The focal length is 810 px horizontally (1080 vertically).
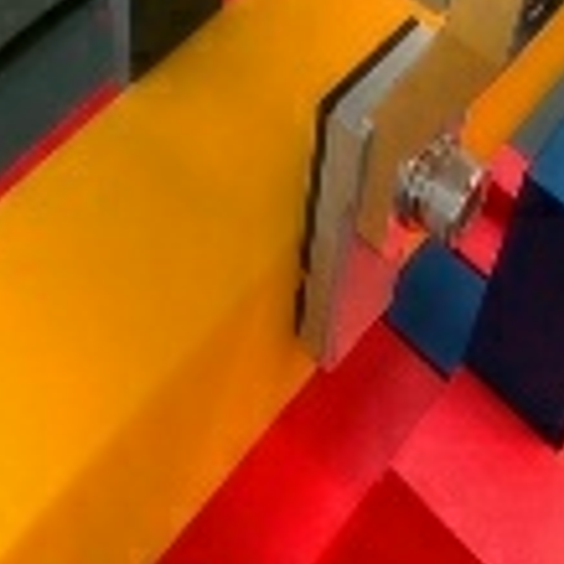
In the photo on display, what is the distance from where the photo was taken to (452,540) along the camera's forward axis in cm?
20.9

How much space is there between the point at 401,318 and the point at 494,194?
0.153 ft

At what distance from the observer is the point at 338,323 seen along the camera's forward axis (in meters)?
0.13

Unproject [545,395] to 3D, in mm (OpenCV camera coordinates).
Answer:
(68, 23, 217)

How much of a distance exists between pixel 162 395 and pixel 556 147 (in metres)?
0.12

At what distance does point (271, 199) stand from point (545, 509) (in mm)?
123

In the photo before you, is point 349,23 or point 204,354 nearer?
point 204,354

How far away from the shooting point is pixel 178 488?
0.418 feet

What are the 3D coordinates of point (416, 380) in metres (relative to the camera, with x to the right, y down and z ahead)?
(0.039, 0.022, 0.242)

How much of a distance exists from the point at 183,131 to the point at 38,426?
47mm

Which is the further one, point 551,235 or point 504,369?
point 504,369

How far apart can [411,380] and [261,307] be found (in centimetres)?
12.5

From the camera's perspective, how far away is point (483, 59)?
0.11m

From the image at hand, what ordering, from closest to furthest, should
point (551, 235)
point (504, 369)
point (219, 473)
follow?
1. point (219, 473)
2. point (551, 235)
3. point (504, 369)

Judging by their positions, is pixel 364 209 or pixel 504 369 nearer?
pixel 364 209

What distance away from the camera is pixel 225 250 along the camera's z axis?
12.2 cm

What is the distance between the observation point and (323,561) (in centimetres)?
22.2

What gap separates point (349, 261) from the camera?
0.12m

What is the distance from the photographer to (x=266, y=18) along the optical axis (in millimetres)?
148

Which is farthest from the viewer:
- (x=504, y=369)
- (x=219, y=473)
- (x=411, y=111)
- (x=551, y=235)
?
(x=504, y=369)

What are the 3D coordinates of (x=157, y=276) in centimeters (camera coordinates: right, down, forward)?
(-1.8, 0.0, 11.9)

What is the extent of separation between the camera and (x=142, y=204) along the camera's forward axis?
12.5 centimetres

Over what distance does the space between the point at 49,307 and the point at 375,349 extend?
0.15 metres
